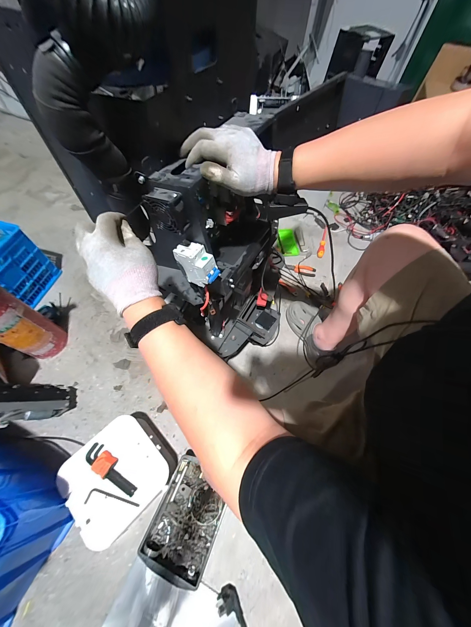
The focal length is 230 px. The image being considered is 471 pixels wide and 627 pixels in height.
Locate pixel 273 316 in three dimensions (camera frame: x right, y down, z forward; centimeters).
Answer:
(15.4, 1.0, 90.4)

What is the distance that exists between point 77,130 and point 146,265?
184mm

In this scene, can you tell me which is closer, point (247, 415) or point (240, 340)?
point (247, 415)

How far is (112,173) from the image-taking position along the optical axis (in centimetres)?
34.7

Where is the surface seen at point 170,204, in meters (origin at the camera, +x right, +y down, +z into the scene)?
(-0.096, -0.160, 0.334)

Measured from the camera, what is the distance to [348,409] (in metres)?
0.383

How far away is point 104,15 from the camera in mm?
208

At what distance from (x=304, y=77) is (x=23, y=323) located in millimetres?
1890

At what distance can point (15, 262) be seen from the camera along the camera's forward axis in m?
0.878

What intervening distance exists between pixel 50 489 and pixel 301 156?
3.199ft

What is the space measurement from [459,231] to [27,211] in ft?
7.864

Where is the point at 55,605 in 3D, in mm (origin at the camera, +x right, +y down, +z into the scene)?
(-463, 750, 581)

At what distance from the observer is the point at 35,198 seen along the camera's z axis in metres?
1.305

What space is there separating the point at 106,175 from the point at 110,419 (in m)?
0.769

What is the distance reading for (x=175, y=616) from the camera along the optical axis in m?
0.571

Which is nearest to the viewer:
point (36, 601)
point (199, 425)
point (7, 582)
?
point (199, 425)

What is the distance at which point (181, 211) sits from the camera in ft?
1.165

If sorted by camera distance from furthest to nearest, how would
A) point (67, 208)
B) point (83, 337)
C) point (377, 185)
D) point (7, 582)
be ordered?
point (67, 208)
point (83, 337)
point (7, 582)
point (377, 185)

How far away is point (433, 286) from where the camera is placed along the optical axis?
47.5 cm

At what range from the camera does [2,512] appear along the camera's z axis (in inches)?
17.98

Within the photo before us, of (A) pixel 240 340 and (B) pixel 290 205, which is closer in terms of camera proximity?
(B) pixel 290 205

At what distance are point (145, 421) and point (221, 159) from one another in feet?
2.643
